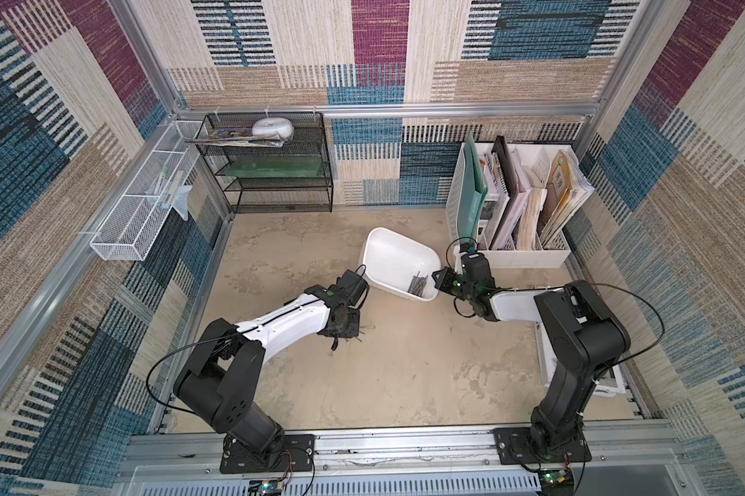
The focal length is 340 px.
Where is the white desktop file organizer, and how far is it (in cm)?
(510, 206), 86.9 cm
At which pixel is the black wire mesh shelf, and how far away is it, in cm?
(262, 163), 108.9 cm
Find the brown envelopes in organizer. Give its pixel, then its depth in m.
(569, 190), 0.908 m
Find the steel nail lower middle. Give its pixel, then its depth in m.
(374, 358), 0.901 m
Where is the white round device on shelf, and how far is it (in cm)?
(267, 127), 91.1 cm
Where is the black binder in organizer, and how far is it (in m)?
(500, 150), 0.943 m
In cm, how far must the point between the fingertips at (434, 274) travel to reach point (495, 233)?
20.8
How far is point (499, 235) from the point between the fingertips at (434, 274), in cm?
21.5
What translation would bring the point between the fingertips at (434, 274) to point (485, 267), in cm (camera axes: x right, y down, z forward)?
7.9, -3.9, -21.9
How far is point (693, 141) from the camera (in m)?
0.70
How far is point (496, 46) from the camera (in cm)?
84.4
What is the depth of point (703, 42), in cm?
67.4
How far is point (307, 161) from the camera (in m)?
1.08
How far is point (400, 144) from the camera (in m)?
1.08
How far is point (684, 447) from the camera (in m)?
0.75
